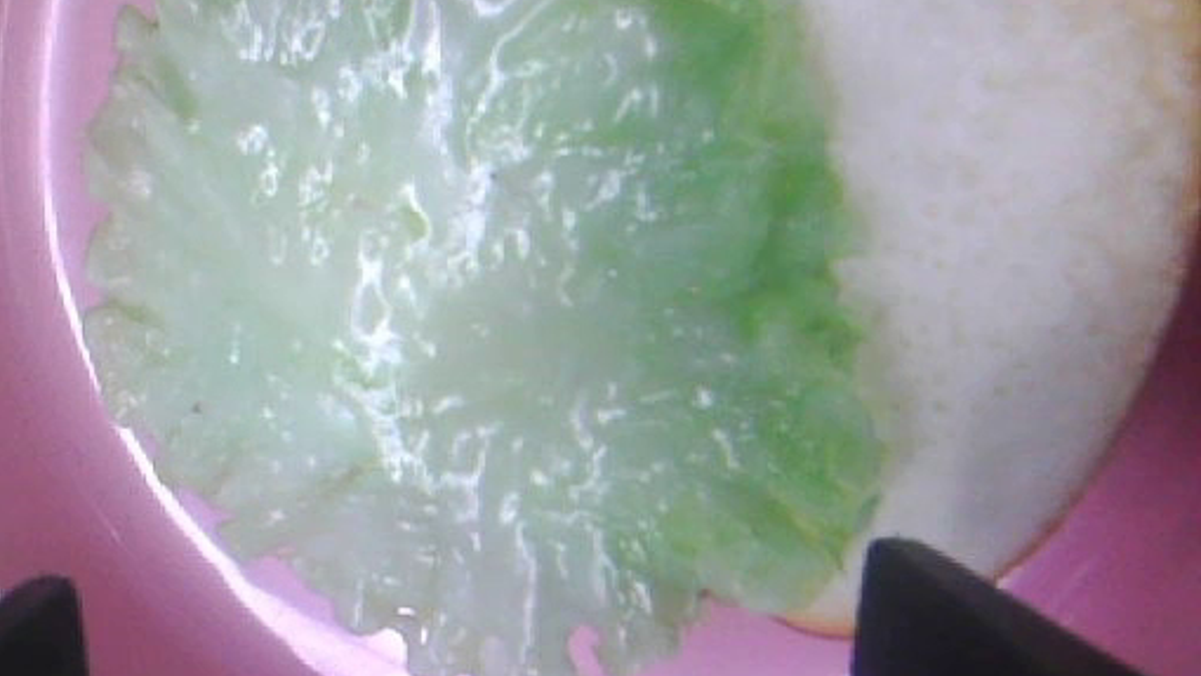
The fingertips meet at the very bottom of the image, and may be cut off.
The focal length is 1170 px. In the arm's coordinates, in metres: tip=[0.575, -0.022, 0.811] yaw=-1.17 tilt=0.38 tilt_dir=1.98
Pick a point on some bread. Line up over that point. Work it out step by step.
Bread: pixel (969, 168)
Where the gripper would land: (557, 470)
Offset right in the image ≈ 0.043 m
Offset up in the image ≈ 0.045 m
Image right, in the arm's axes = (cos(yaw), sin(yaw)) = (cos(-1.17), sin(-1.17)) = (0.390, -0.921)
Image up, in the arm's axes = (-sin(yaw), cos(yaw)) = (0.921, 0.390)
Move = offset right * image right + offset up * image up = 0.043 * (0.390, -0.921) + 0.045 * (0.921, 0.390) = (0.058, -0.022) m
New position = tip + move = (0.575, -0.022) + (0.058, -0.022) = (0.633, -0.044) m
Length of the move = sqrt(0.058^2 + (-0.022)^2) = 0.062 m
Lined up to begin with (within 0.02 m)? 0.062 >= 0.02, so no
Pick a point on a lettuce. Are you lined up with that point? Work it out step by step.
Lettuce: pixel (472, 288)
Where the gripper would land: (557, 470)
Offset right in the image ≈ -0.013 m
Offset up in the image ≈ 0.023 m
Image right, in the arm's axes = (cos(yaw), sin(yaw)) = (cos(-1.17), sin(-1.17)) = (0.390, -0.921)
Image up, in the arm's axes = (-sin(yaw), cos(yaw)) = (0.921, 0.390)
Move = offset right * image right + offset up * image up = -0.013 * (0.390, -0.921) + 0.023 * (0.921, 0.390) = (0.016, 0.021) m
New position = tip + move = (0.575, -0.022) + (0.016, 0.021) = (0.591, -0.001) m
Length of the move = sqrt(0.016^2 + 0.021^2) = 0.026 m
Lined up (within 0.02 m)? 0.026 >= 0.02, so no
